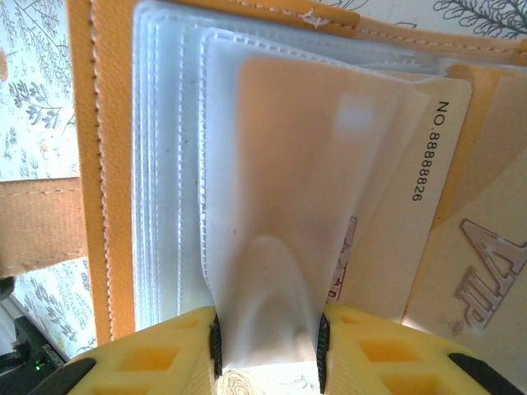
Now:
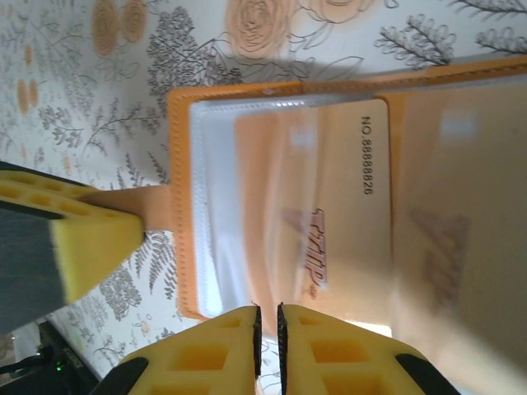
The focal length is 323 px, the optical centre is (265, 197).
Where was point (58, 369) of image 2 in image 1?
[37, 368]
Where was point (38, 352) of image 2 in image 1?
[14, 349]
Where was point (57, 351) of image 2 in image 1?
[35, 349]
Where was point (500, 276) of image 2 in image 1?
out of view
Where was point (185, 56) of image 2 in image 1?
hidden
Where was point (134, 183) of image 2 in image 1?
hidden
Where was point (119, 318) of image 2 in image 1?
hidden
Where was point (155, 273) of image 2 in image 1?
hidden
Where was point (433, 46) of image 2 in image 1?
[513, 8]
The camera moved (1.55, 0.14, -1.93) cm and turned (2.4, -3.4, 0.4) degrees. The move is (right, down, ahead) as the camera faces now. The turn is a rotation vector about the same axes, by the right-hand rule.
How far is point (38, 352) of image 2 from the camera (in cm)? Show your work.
Same point in image 1: (14, 349)
Lens distortion: small
Corrected for the turn = (14, 349) rotated by (-2.4, 3.4, -0.4) degrees = (40, 361)
Shift in y = 361 - 352 = 9 px, too small to triangulate
Depth by eye ≈ 40.1 cm
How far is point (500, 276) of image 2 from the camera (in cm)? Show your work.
Same point in image 1: out of view, so can't triangulate
Depth by eye ≈ 8.5 cm
